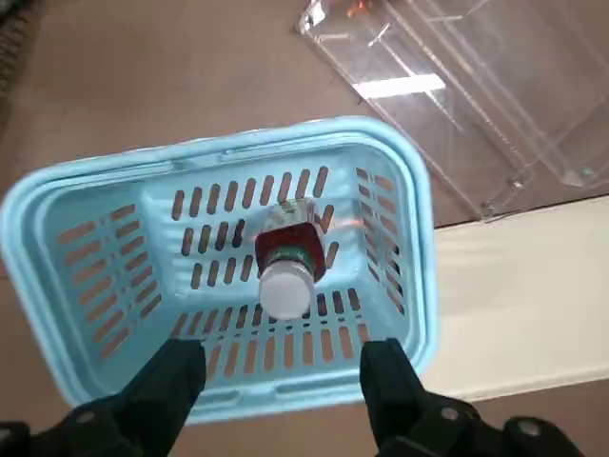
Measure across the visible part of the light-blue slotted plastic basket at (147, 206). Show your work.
Physical size ≈ 32.0 cm
Edges: (25, 311), (433, 245)
Size in pixels = √((433 - 25)² + (311 - 245)²) = 413 px
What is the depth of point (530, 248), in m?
0.467
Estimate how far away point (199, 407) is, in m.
0.320
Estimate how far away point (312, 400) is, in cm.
31.4
